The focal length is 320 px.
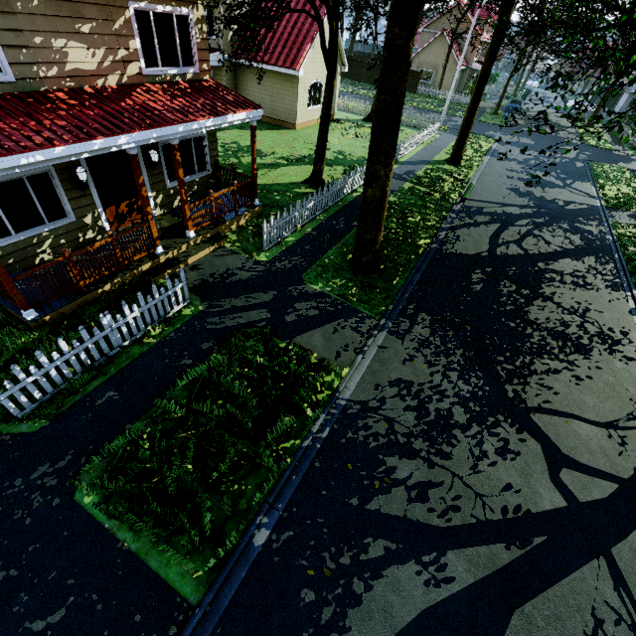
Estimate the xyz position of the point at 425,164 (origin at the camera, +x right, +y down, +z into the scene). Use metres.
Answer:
(6.67, -9.50, 19.67)

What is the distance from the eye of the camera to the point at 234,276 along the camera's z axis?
933cm

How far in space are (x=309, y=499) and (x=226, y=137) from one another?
20023 mm

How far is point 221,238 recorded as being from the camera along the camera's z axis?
10.3 metres

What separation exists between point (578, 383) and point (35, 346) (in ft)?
41.1

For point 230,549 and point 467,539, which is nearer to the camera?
point 230,549

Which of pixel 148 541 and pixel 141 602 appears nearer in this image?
pixel 141 602

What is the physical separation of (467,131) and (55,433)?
23.6 meters

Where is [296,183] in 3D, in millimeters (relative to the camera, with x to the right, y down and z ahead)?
(-999, -6299, 14875)

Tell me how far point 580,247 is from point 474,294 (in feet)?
24.5

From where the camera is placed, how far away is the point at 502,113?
38.5m

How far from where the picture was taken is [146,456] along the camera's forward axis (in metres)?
5.48

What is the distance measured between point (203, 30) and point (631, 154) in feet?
127

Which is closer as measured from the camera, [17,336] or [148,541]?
[148,541]

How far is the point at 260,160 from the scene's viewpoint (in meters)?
16.7

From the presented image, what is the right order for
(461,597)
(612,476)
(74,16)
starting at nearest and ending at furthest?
(461,597)
(612,476)
(74,16)

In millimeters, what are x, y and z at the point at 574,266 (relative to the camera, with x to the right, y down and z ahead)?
(9990, -1990, 12367)

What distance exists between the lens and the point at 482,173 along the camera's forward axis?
20109 millimetres

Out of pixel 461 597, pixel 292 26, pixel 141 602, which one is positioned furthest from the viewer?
pixel 292 26

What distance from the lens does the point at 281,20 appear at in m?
20.1

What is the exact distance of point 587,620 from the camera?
4.59 m

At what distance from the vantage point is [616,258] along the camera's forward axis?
1334cm

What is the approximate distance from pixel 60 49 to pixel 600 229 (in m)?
21.2
